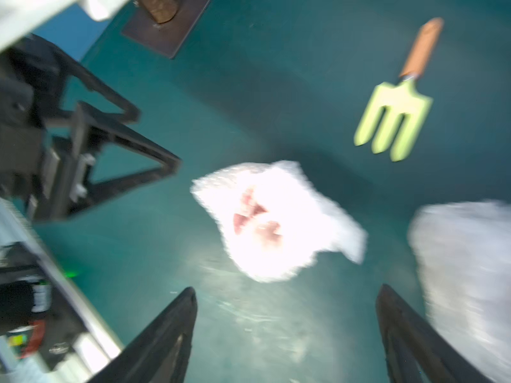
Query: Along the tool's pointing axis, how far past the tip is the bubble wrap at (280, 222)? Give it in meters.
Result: 0.115 meters
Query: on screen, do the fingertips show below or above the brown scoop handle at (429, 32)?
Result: below
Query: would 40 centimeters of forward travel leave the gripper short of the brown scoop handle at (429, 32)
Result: no
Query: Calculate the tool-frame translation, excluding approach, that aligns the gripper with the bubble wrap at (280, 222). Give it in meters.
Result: left: 0.002 meters / down: 0.039 meters
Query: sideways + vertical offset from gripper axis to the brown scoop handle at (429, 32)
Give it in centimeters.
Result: right: 21.3 centimeters / up: 13.4 centimeters
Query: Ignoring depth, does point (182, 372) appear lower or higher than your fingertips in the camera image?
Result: lower
